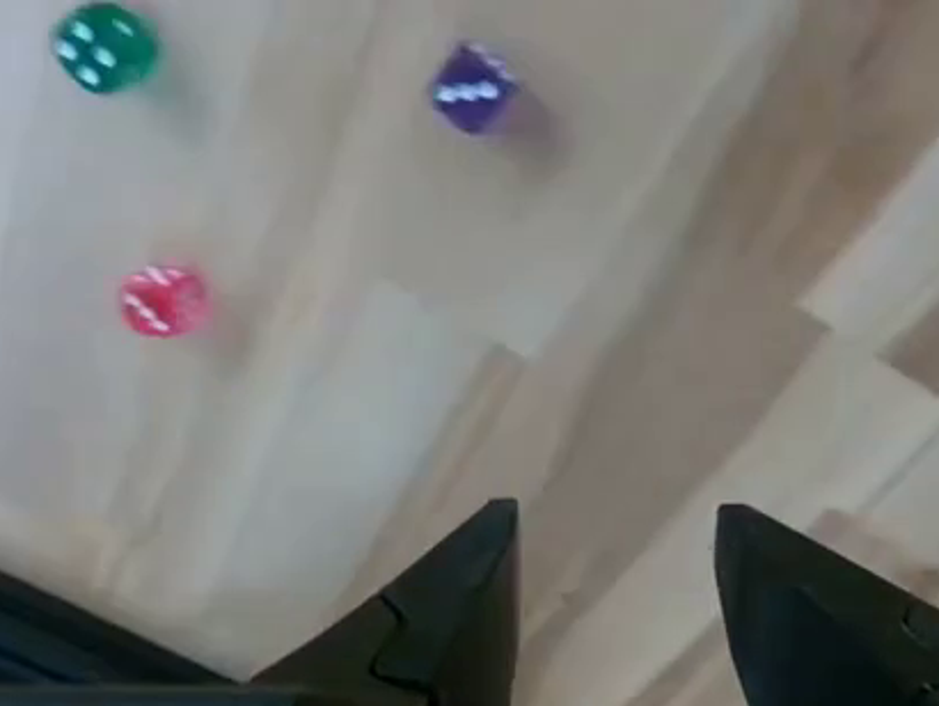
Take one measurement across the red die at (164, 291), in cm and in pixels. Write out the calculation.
Actual size ≈ 1.8 cm
Edge pixels: (164, 267), (164, 335)
Size in the image = 335 - 267 = 68 px
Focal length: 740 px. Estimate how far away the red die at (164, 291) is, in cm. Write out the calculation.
Distance from the camera = focal length · actual size / size in the image = 740 · 1.8 / 68 = 19.6 cm
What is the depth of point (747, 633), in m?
0.09
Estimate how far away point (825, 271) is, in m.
0.17
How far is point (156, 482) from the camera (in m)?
0.23
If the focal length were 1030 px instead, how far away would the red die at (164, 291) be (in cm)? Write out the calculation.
Distance from the camera = focal length · actual size / size in the image = 1030 · 1.8 / 68 = 27.3 cm
